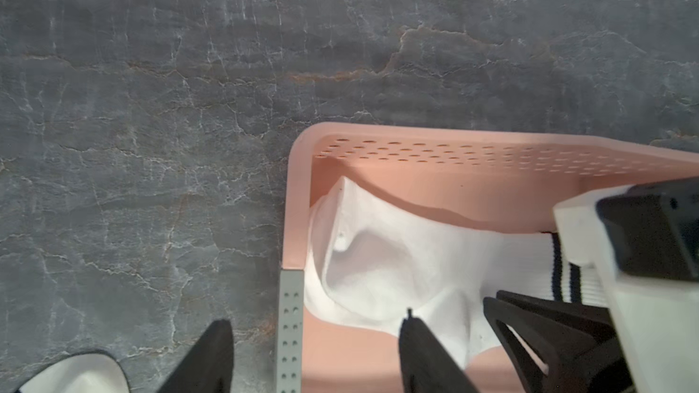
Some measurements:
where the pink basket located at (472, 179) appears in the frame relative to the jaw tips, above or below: above
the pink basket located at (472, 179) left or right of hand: right
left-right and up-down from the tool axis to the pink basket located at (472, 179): 13.2 centimetres right / 4.3 centimetres down
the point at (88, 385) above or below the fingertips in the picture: below
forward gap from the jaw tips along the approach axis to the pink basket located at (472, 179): 16.2 centimetres
